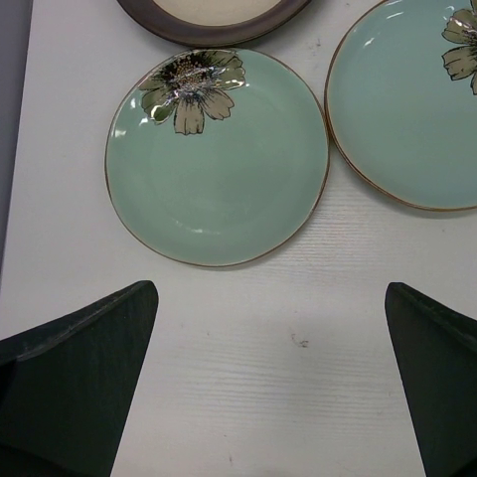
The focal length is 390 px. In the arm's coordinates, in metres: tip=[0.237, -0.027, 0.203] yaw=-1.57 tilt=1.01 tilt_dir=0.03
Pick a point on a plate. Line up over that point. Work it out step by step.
Plate: pixel (442, 94)
Spot straight below the gripper: (289, 292)
Offset right in the picture: about 0.137 m
Offset up in the picture: about 0.174 m
Picture right, in the arm's axes = (cos(yaw), sin(yaw)) = (cos(-1.57), sin(-1.57)) = (0.001, -1.000)
Picture up, in the arm's axes = (-sin(yaw), cos(yaw)) = (1.000, 0.001)
Move = offset right * picture right + offset up * picture up = 0.137 * (0.001, -1.000) + 0.174 * (1.000, 0.001) = (0.174, -0.137) m
Target = tip + move = (0.237, -0.027) + (0.174, -0.137) = (0.411, -0.164) m
Length of the move = sqrt(0.174^2 + (-0.137)^2) = 0.221 m
Lined up before the move (within 0.02 m)? 0.221 >= 0.02, so no
